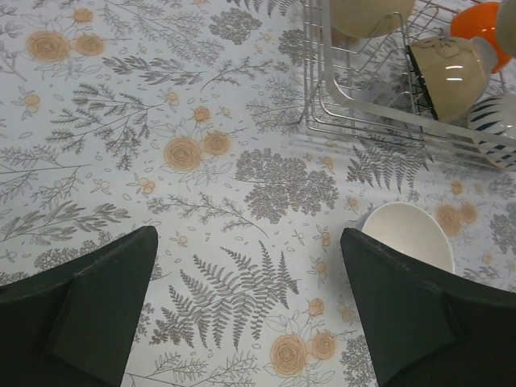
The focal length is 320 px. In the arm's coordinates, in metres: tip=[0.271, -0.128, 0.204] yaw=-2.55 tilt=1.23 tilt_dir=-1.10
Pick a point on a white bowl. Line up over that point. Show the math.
White bowl: at (401, 226)
Going straight down, the gripper lands at: (190, 270)
Gap right in the picture ~ 0.231 m
Gap up in the picture ~ 0.055 m
Picture right, in the arm's axes = (cos(yaw), sin(yaw)) = (cos(-2.55), sin(-2.55)) = (-0.830, -0.558)
Picture up, in the arm's axes = (-sin(yaw), cos(yaw)) = (0.558, -0.830)
Move = gap right * picture right + gap up * picture up = 0.231 * (-0.830, -0.558) + 0.055 * (0.558, -0.830) = (-0.161, -0.175) m
New position = tip + move = (0.271, -0.128) + (-0.161, -0.175) = (0.110, -0.303) m
Length of the move = sqrt((-0.161)**2 + (-0.175)**2) = 0.238 m
Already lined up (within 0.02 m)? 0.238 >= 0.02, so no
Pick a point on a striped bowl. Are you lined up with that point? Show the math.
Striped bowl: at (493, 116)
Going straight down, the gripper lands at: (190, 270)
Gap right in the picture ~ 0.381 m
Gap up in the picture ~ 0.210 m
Picture right, in the arm's axes = (cos(yaw), sin(yaw)) = (cos(-2.55), sin(-2.55)) = (-0.830, -0.558)
Picture up, in the arm's axes = (-sin(yaw), cos(yaw)) = (0.558, -0.830)
Move = gap right * picture right + gap up * picture up = 0.381 * (-0.830, -0.558) + 0.210 * (0.558, -0.830) = (-0.199, -0.387) m
New position = tip + move = (0.271, -0.128) + (-0.199, -0.387) = (0.072, -0.515) m
Length of the move = sqrt((-0.199)**2 + (-0.387)**2) = 0.435 m
Lined up (within 0.02 m)? 0.435 >= 0.02, so no
